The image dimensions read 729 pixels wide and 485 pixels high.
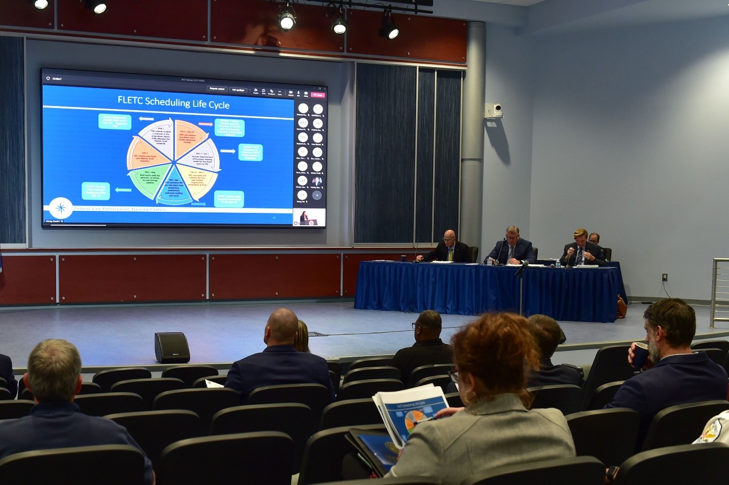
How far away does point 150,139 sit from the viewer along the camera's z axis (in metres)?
9.05

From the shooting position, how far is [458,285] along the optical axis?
8.41 m

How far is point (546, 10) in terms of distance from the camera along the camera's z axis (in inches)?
420

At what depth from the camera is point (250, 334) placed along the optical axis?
7.01 m

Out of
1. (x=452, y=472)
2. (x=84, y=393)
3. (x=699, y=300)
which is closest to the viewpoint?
(x=452, y=472)

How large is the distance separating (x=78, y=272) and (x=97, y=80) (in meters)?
2.43

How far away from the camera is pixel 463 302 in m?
8.38

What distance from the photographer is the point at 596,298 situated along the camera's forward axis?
795cm

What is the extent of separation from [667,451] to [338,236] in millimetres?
8703

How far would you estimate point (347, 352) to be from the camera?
6.07m

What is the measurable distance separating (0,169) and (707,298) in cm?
950

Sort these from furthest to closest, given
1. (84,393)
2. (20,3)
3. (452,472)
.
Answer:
(20,3) → (84,393) → (452,472)

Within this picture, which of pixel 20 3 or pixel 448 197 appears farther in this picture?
pixel 448 197

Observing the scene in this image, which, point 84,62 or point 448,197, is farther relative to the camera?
point 448,197

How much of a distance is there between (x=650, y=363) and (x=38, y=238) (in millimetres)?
7870

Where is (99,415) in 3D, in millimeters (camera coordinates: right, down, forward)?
(-981, 640, 2594)

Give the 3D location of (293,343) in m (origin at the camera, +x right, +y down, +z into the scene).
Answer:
(-0.33, 0.47, 3.29)

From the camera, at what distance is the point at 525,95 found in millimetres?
11180

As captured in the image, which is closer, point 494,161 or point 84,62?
point 84,62

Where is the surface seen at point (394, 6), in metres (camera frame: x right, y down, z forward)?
(0.42, -3.33, 9.90)

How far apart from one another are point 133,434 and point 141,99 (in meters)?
7.57

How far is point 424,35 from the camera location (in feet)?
33.9

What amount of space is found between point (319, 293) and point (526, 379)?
8528mm
